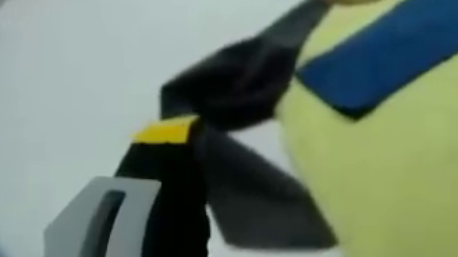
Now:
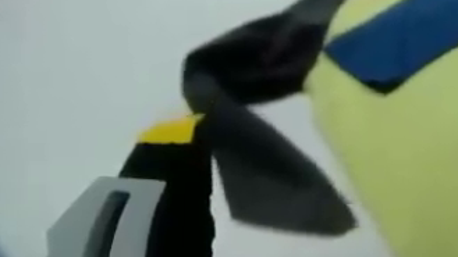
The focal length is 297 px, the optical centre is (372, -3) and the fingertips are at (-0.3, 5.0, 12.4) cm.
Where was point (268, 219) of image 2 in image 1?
[242, 239]
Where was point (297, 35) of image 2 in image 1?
[269, 61]
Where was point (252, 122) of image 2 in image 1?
[225, 149]
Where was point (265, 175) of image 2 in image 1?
[238, 199]
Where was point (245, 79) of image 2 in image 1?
[220, 105]
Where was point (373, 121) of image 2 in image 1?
[346, 147]
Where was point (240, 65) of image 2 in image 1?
[215, 92]
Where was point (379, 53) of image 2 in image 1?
[352, 76]
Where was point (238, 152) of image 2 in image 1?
[214, 174]
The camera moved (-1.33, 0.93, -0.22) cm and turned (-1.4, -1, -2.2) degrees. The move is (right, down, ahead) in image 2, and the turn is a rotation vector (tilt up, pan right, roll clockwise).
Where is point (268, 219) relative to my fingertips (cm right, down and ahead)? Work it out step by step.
Same point in image 1: (242, 239)
Lens distortion: too large to triangulate
Depth by eye ≈ 16.1 cm
Right of the camera ≈ -7.6 cm
Down from the camera ≈ 16.2 cm
From the fingertips = (right, down, depth) - fingertips = (-7.6, 16.2, 16.1) - (-0.3, 5.0, 12.4) = (-7.3, 11.2, 3.7) cm
Between the fingers? no
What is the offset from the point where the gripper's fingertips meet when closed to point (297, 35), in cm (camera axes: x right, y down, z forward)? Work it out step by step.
Same point in image 1: (269, 61)
Lens distortion: too large to triangulate
Depth by eye ≈ 31.3 cm
Right of the camera ≈ -8.2 cm
Down from the camera ≈ 4.2 cm
From the fingertips = (right, down, depth) - fingertips = (-8.2, 4.2, 31.3) - (-0.3, 5.0, 12.4) = (-7.9, -0.8, 18.9) cm
Between the fingers? no
